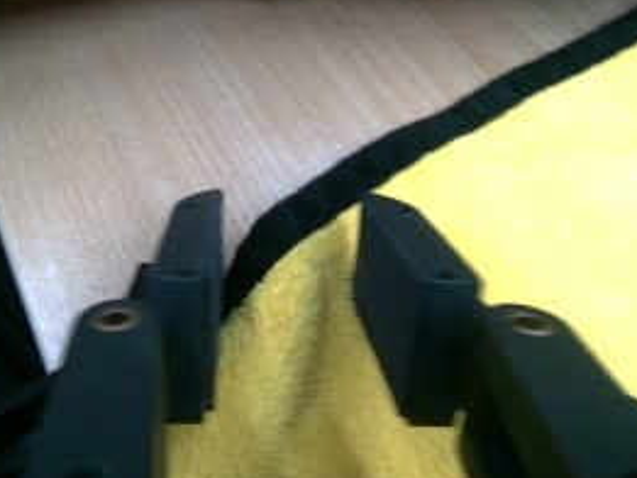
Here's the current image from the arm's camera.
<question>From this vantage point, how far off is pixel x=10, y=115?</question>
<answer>12.4 cm.</answer>
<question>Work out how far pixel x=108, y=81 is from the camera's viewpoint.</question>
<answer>13.3 cm.</answer>
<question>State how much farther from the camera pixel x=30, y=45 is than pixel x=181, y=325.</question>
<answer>6.4 cm.</answer>
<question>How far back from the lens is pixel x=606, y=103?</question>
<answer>15.0 cm.</answer>
